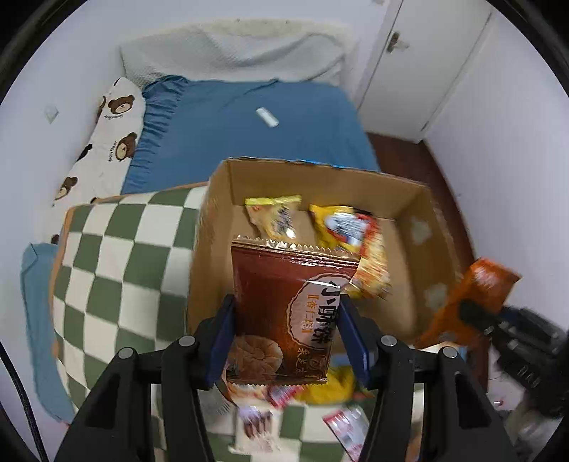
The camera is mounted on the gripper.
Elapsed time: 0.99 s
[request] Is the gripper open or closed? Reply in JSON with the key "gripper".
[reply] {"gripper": "closed"}
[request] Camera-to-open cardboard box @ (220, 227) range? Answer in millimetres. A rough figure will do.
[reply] 289 millimetres from the camera.
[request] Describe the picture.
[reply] A black gripper holds a brown packet with cookies pictured on it above an open cardboard box containing other packets, with checked and blue fabric nearby.
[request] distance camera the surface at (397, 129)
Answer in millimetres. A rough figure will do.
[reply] About 1668 millimetres from the camera.
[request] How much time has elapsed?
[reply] The elapsed time is 0.99 s.
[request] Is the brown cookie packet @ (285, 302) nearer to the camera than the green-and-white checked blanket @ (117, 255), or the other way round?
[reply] the brown cookie packet
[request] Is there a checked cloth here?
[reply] Yes, there is a green-and-white checked cloth.
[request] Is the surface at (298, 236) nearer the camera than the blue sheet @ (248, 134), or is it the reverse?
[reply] The surface at (298, 236) is in front.
